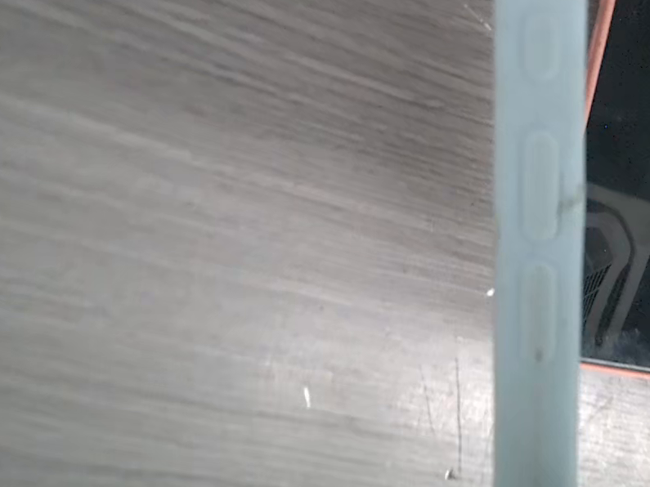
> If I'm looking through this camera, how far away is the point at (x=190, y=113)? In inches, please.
7.2 inches.
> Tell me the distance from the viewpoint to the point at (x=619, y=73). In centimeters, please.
15.5 centimeters.
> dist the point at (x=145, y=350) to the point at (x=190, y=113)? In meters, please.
0.070 meters.
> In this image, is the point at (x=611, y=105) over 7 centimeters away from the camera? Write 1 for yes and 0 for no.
1
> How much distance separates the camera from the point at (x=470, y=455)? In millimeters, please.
193 millimeters.
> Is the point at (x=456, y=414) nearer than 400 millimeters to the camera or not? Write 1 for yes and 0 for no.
1
